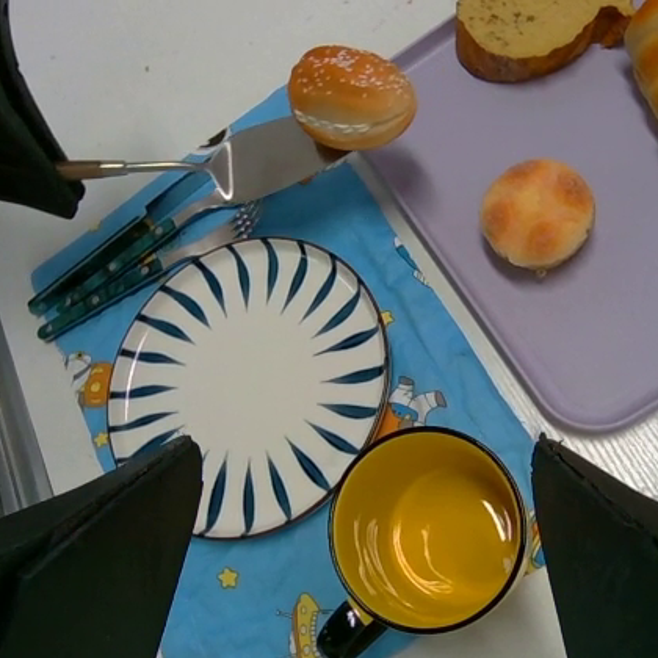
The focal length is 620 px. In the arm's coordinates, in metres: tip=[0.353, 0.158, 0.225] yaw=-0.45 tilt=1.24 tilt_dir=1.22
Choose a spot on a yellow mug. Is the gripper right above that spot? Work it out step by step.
Yellow mug: at (428, 516)
Spot straight below the gripper: (476, 534)
Offset right in the picture ≈ -0.026 m
Offset up in the picture ≈ 0.010 m
Picture right, in the arm's axes = (cos(yaw), sin(yaw)) = (cos(-0.45), sin(-0.45)) = (0.900, -0.435)
Picture up, in the arm's axes = (-sin(yaw), cos(yaw)) = (0.435, 0.900)
Move = offset right * picture right + offset up * picture up = -0.026 * (0.900, -0.435) + 0.010 * (0.435, 0.900) = (-0.019, 0.020) m
New position = tip + move = (0.353, 0.158) + (-0.019, 0.020) = (0.334, 0.178) m
Distance to move = sqrt((-0.019)^2 + 0.020^2) = 0.028 m
Lined up (within 0.02 m)? 0.028 >= 0.02, so no
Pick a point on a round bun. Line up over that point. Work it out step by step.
Round bun: at (351, 97)
Spot straight below the gripper: (476, 534)
Offset right in the picture ≈ -0.049 m
Offset up in the picture ≈ 0.231 m
Picture right, in the arm's axes = (cos(yaw), sin(yaw)) = (cos(-0.45), sin(-0.45)) = (0.900, -0.435)
Picture up, in the arm's axes = (-sin(yaw), cos(yaw)) = (0.435, 0.900)
Move = offset right * picture right + offset up * picture up = -0.049 * (0.900, -0.435) + 0.231 * (0.435, 0.900) = (0.056, 0.229) m
New position = tip + move = (0.353, 0.158) + (0.056, 0.229) = (0.409, 0.387) m
Distance to move = sqrt(0.056^2 + 0.229^2) = 0.236 m
Lined up before the move (within 0.02 m)? 0.236 >= 0.02, so no
